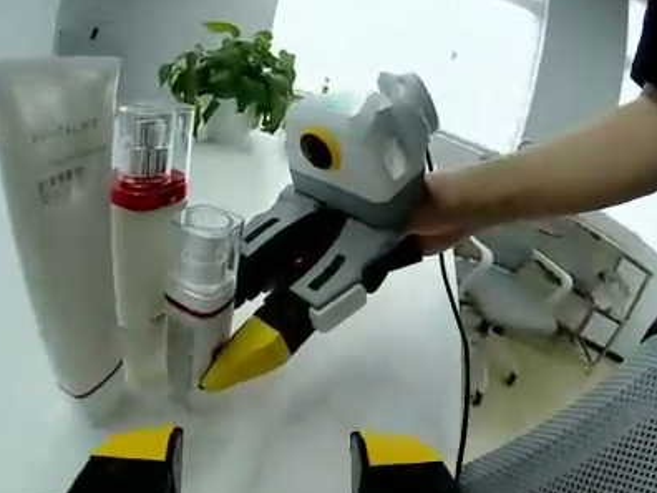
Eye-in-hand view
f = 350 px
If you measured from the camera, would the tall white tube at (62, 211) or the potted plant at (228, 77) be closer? The tall white tube.
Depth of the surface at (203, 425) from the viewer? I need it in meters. Approximately 0.178 m.
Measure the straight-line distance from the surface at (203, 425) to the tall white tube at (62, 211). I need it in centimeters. Approximately 14.6 cm.
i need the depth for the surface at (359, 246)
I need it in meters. Approximately 0.196 m.
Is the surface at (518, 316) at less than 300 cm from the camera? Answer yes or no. Yes.
